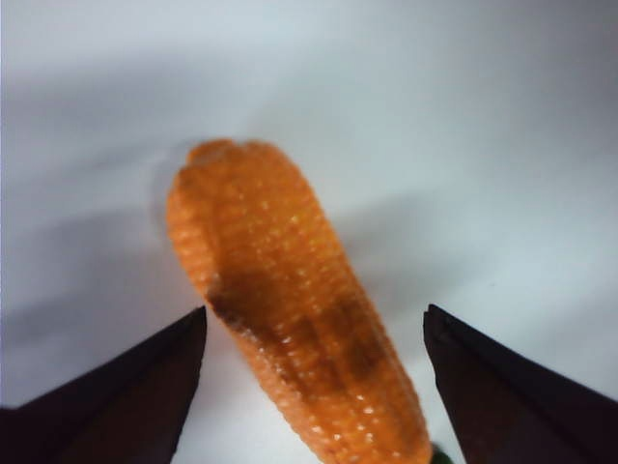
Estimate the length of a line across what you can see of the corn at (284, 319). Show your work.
Real size ~ 4.6 cm
Endpoints: (236, 345), (358, 280)
Size in pixels = sqrt((358 - 236)**2 + (345 - 280)**2) = 138 px
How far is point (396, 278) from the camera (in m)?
0.187
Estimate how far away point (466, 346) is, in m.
0.103
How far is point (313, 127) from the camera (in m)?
0.188
